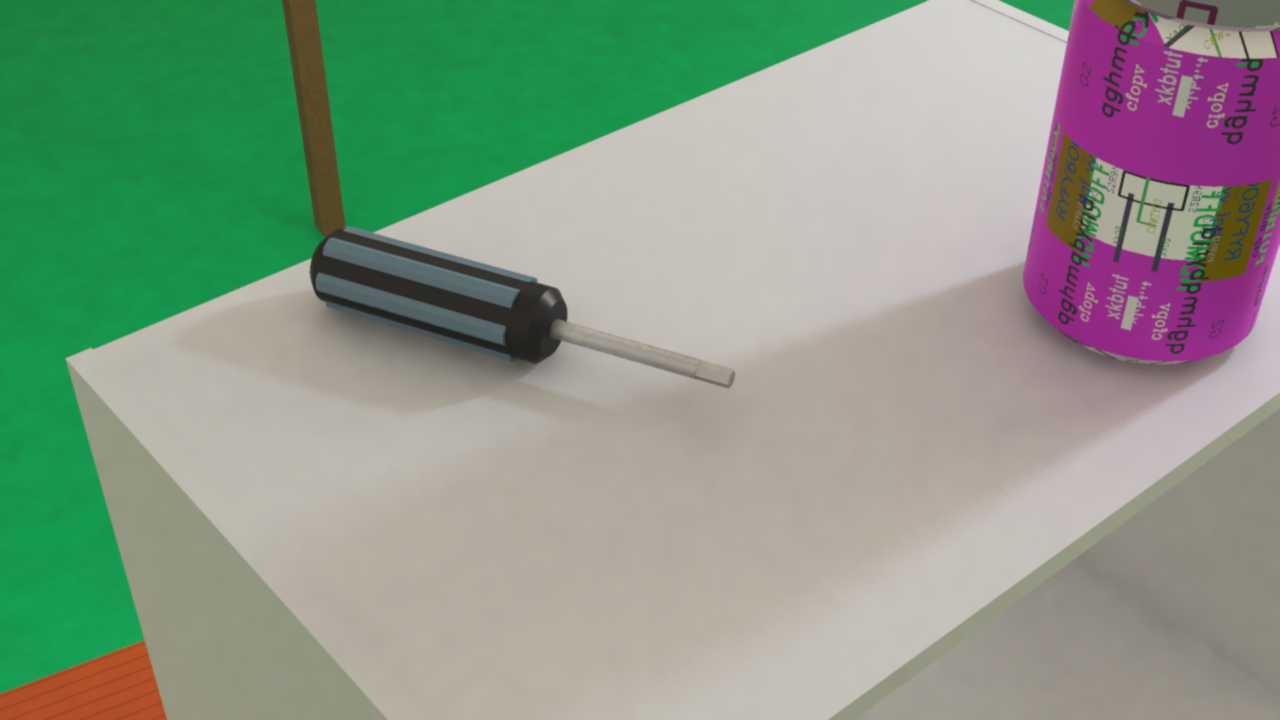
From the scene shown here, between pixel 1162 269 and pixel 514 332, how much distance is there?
0.596 ft

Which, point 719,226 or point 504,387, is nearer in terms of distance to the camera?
point 504,387

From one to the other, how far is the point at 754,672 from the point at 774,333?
13.3cm

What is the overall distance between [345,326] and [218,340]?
0.038 meters

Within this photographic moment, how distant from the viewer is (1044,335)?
47.7cm

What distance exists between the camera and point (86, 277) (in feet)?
9.276

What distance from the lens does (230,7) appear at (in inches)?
144.69

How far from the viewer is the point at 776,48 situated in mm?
3528

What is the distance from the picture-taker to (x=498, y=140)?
320.8cm

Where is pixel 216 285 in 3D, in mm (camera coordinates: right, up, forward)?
(-752, 132, 2810)

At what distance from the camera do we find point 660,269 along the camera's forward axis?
0.503 m

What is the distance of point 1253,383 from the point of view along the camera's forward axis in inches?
18.09

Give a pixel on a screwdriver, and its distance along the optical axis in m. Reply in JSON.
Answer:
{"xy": [469, 304], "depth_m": 0.455}

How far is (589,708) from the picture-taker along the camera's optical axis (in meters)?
0.365

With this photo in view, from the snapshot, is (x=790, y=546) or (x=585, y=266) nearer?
(x=790, y=546)

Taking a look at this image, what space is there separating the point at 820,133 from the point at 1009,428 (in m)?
0.167

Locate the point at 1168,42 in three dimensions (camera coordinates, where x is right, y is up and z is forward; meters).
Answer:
(0.134, 0.081, 0.402)
